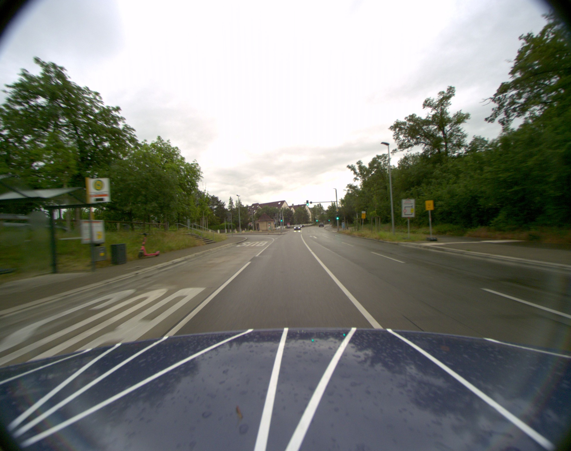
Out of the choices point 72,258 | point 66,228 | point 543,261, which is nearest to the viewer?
point 543,261

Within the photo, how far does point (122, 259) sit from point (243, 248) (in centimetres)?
772

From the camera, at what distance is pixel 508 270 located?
21.7 ft

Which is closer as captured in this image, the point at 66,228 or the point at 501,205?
the point at 66,228

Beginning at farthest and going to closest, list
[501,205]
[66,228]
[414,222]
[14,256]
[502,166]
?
[414,222]
[501,205]
[502,166]
[66,228]
[14,256]

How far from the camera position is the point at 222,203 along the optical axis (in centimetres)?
7908

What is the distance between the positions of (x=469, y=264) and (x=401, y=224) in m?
20.5

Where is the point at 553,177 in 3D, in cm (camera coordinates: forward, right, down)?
(912, 1214, -228)

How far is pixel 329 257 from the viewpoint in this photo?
977 centimetres

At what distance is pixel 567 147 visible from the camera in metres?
8.82

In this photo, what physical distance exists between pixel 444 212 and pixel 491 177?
903 centimetres

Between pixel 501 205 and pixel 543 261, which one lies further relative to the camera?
pixel 501 205

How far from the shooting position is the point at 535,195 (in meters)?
12.6

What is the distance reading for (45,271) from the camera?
711cm

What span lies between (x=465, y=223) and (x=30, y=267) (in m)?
26.9

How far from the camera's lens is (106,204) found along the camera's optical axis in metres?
7.71

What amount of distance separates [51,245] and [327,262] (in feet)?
32.8

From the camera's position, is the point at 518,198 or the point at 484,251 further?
the point at 518,198

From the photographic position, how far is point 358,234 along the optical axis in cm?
2226

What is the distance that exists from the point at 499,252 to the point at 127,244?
17.8m

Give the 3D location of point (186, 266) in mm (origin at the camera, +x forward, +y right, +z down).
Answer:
(8840, -4401, 1704)

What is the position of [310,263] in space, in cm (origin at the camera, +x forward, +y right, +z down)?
(868, 101, 153)

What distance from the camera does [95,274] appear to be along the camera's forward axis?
707 centimetres
